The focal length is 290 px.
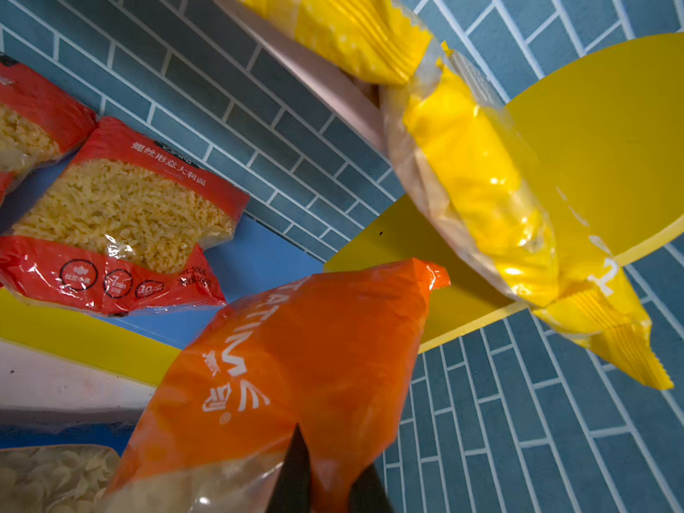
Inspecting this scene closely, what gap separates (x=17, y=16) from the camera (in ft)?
1.158

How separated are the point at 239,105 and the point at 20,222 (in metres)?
0.305

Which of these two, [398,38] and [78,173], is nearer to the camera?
[398,38]

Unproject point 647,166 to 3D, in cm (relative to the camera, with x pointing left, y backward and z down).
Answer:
(-18.8, -19.5, -5.3)

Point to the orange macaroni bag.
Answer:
(306, 355)

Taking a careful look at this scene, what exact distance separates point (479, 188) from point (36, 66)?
1.986 feet

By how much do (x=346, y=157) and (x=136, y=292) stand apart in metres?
0.357

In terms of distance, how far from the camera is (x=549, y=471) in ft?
1.238

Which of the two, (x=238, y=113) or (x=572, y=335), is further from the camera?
(x=238, y=113)

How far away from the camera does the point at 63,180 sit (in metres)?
0.232

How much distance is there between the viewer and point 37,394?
0.280 metres

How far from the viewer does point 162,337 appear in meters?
0.267

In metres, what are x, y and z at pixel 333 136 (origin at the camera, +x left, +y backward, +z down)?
(0.015, -0.458, -0.174)

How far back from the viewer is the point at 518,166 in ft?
0.300

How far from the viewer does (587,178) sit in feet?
0.707

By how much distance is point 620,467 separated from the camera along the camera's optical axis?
336mm

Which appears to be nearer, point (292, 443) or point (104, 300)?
point (292, 443)

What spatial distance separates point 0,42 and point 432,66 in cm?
60.8
